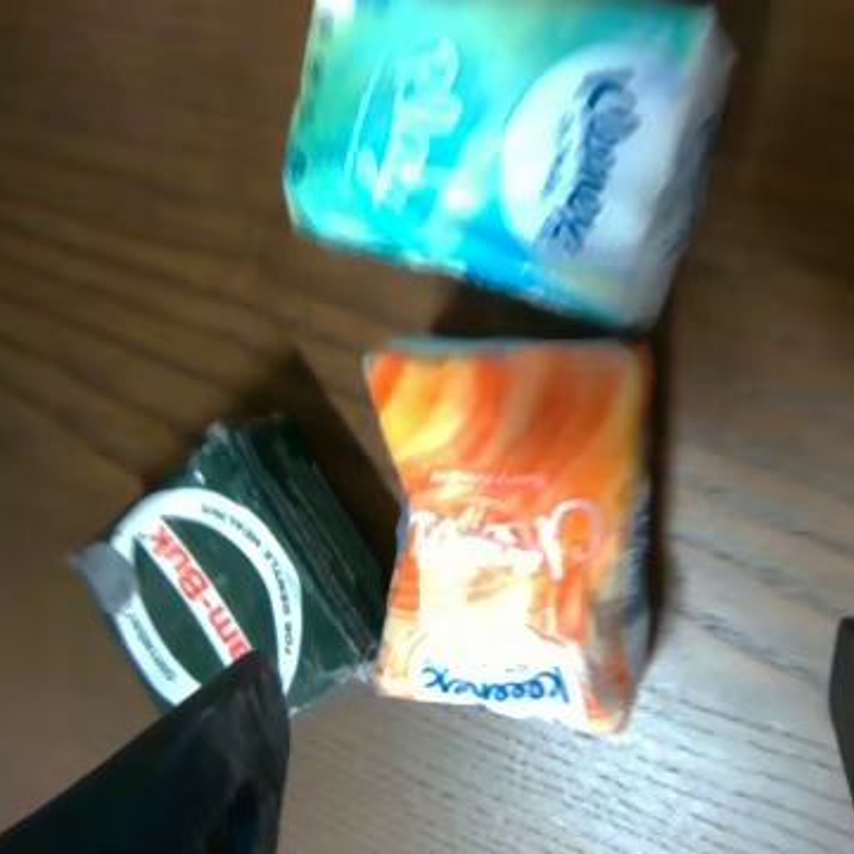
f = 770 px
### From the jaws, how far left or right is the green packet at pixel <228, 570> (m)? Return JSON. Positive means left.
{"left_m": 0.07}

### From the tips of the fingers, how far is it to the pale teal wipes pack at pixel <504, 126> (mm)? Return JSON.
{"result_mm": 89}

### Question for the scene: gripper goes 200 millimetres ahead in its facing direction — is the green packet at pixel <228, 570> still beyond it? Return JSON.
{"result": false}

